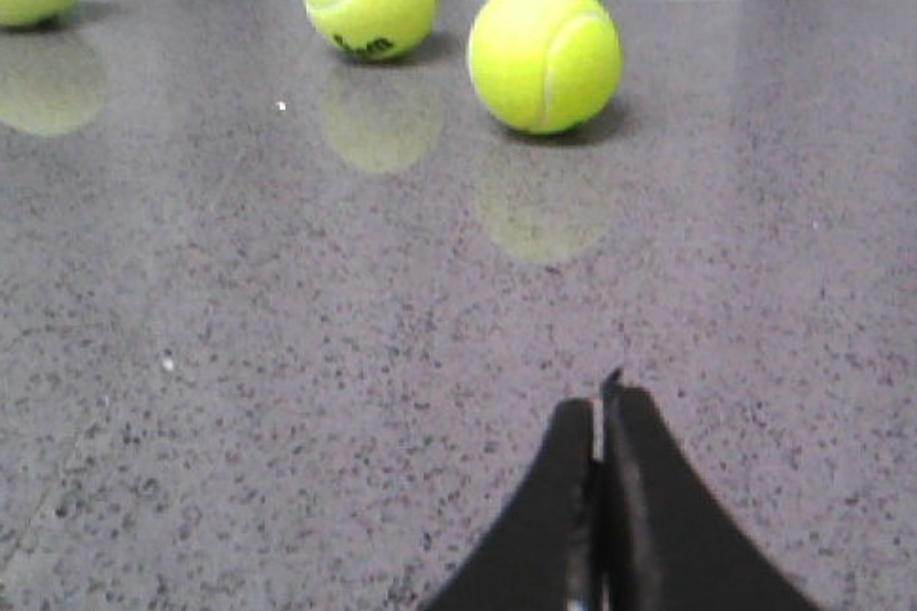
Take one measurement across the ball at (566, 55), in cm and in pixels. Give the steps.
Real size ~ 6.5 cm
Edges: (467, 55), (621, 55)
Size in pixels = 621 - 467 = 154 px
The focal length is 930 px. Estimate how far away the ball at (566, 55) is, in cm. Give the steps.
Depth = focal length * real size / size in pixels = 930 * 6.5 / 154 = 39.3 cm
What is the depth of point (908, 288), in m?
0.308
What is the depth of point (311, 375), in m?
0.256
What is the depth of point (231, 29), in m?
0.540
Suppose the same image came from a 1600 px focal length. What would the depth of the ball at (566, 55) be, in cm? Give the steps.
Depth = focal length * real size / size in pixels = 1600 * 6.5 / 154 = 67.5 cm
